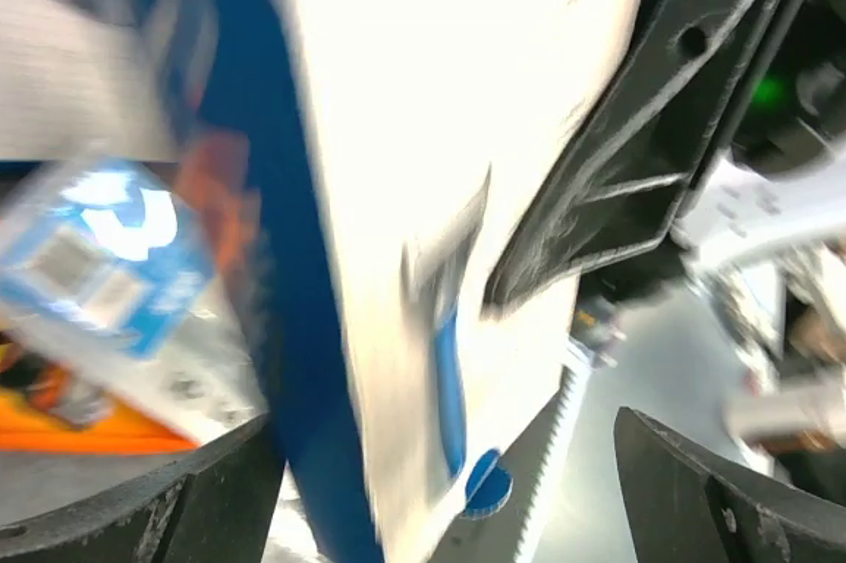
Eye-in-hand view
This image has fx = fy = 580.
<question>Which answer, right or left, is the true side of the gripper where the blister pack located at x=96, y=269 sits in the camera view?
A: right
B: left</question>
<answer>B: left</answer>
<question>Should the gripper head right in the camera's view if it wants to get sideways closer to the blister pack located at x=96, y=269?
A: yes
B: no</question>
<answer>B: no</answer>
